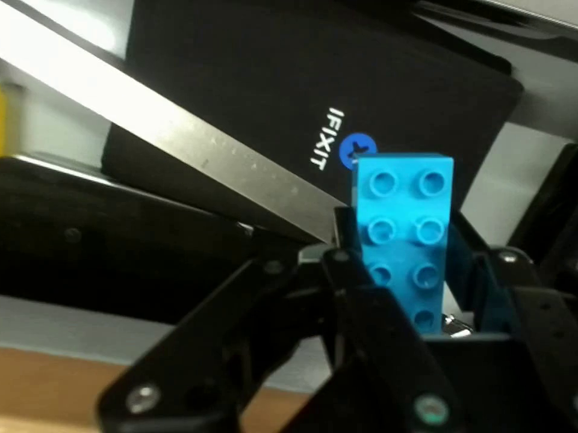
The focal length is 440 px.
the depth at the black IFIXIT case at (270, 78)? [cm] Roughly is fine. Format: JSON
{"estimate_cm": 24}

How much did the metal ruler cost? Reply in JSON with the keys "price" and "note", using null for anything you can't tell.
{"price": null, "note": "The ruler's price can't be told from the photo."}

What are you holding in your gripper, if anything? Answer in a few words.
A blue toy brick

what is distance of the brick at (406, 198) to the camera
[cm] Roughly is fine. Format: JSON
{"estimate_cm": 15}

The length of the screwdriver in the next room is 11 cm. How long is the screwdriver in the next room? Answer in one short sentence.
The screwdriver in the next room is 11 cm long.

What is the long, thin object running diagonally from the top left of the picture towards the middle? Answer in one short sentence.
It is a metal ruler.

